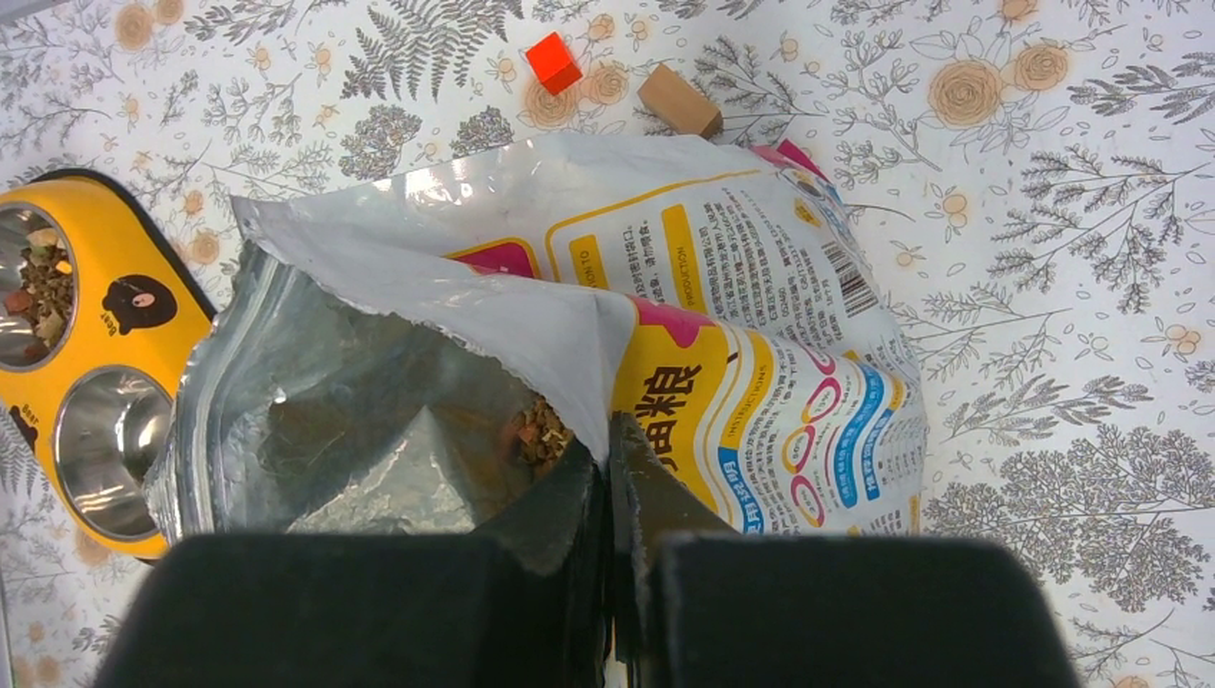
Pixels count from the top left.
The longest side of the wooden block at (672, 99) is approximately 2.1 inches.
